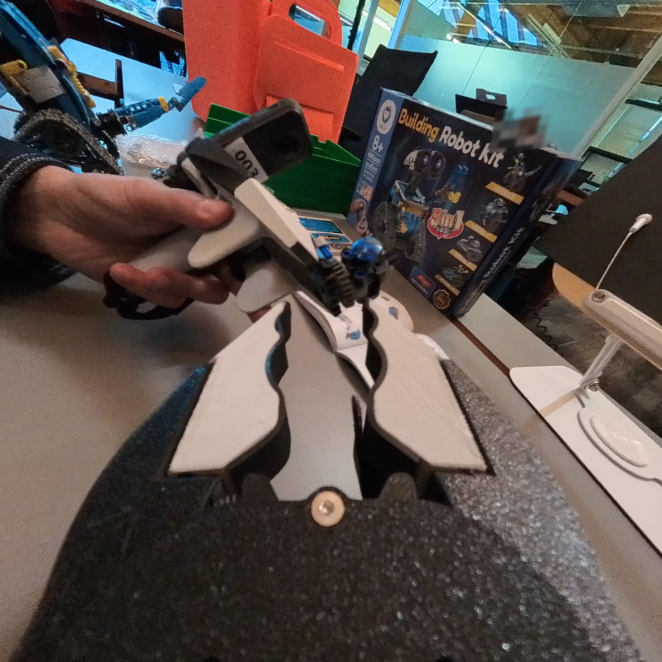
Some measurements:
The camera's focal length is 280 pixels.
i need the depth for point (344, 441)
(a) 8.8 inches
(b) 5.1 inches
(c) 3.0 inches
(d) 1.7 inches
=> (a)
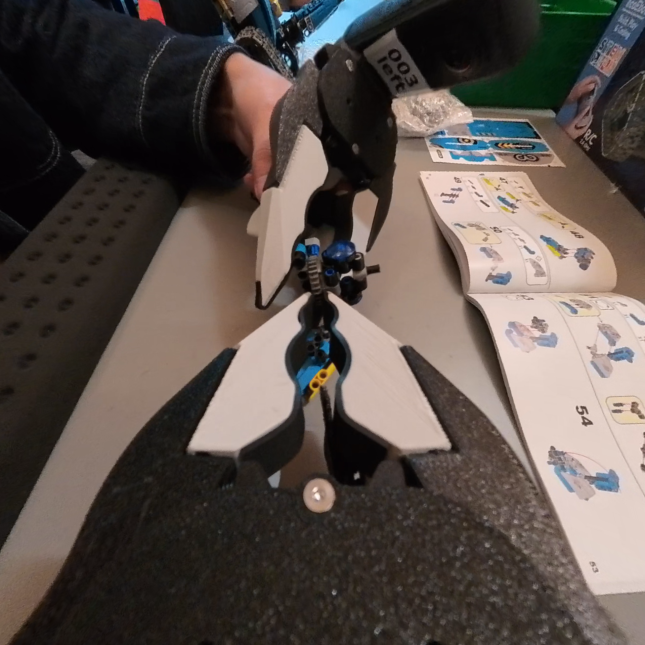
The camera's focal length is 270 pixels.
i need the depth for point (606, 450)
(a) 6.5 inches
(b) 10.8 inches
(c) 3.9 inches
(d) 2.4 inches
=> (a)
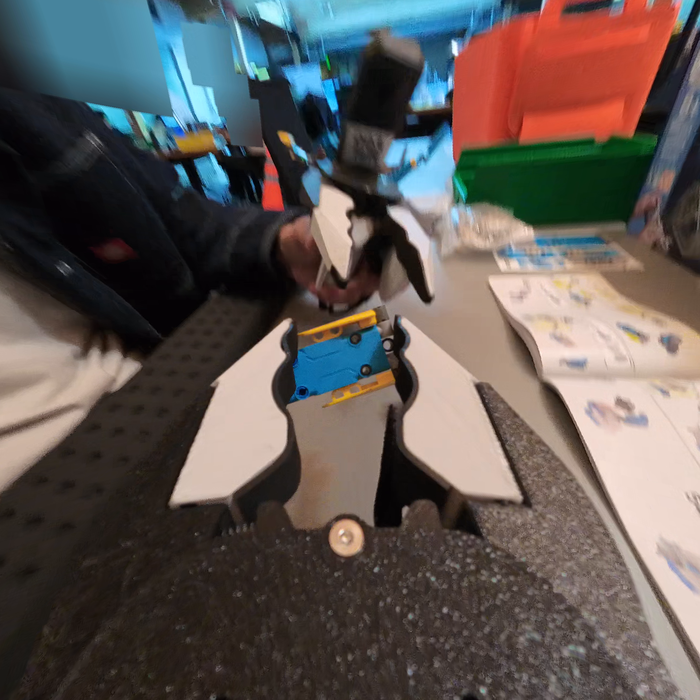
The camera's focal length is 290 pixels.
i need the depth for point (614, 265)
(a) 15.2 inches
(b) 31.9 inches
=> (a)
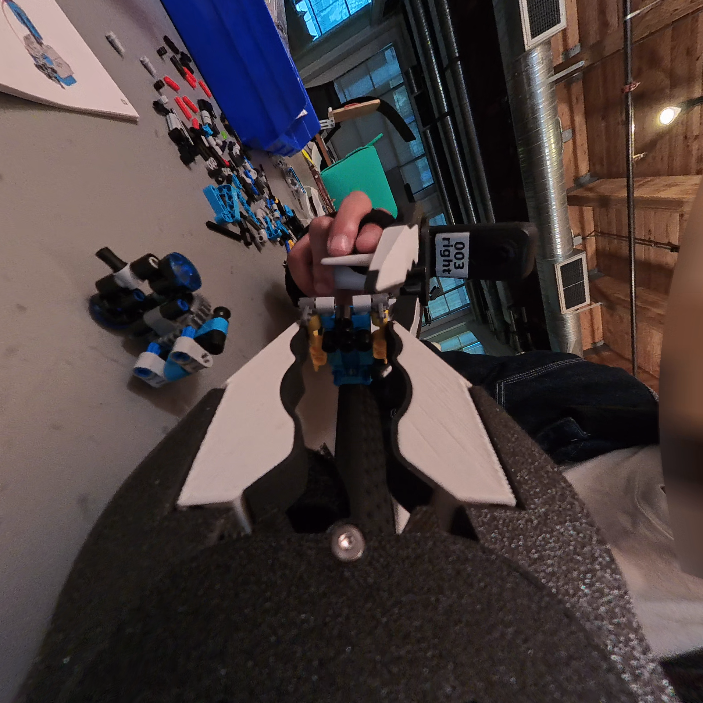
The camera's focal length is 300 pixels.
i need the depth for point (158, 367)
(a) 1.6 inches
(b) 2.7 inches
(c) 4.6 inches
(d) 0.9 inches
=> (c)
